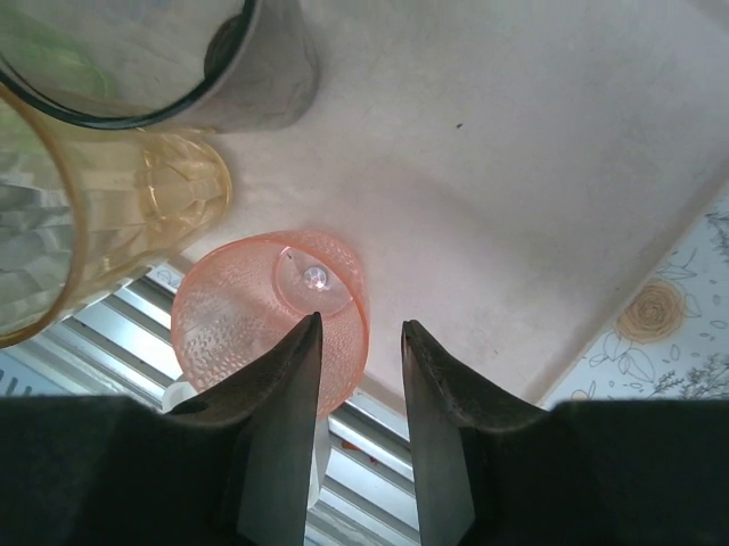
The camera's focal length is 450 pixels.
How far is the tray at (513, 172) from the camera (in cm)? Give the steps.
Physical span ≈ 25.8 cm
Opposite edges: (235, 204), (705, 204)
Span in pixels = 705 - 235 = 470 px
Depth = focal length × physical span / span in pixels = 450 × 25.8 / 470 = 24.7 cm
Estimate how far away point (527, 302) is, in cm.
25.6
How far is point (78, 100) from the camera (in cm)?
13.1
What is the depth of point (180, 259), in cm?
26.9
